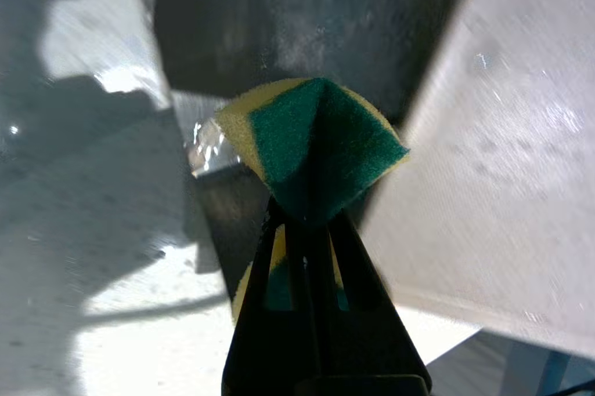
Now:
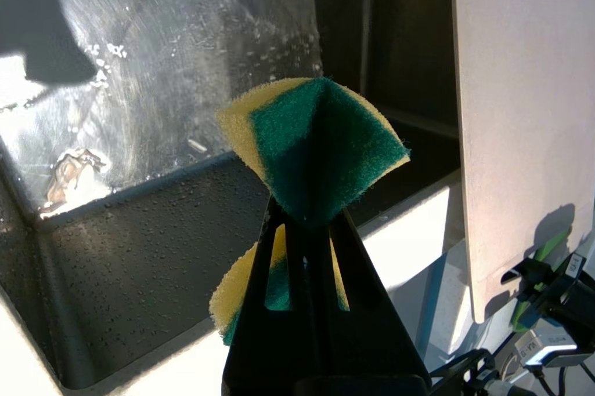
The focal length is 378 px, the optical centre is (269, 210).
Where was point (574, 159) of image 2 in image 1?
out of view
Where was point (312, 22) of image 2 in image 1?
out of view
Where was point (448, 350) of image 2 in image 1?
out of view
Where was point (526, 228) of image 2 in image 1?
out of view
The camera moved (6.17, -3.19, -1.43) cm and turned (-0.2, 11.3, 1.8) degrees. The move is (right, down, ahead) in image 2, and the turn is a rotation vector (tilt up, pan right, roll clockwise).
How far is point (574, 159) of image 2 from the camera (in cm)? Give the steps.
Match in image 1: out of view, so can't triangulate
Depth by eye ≈ 46.2 cm
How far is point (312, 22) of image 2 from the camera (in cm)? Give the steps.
Match in image 1: out of view, so can't triangulate
Depth by eye ≈ 48.2 cm
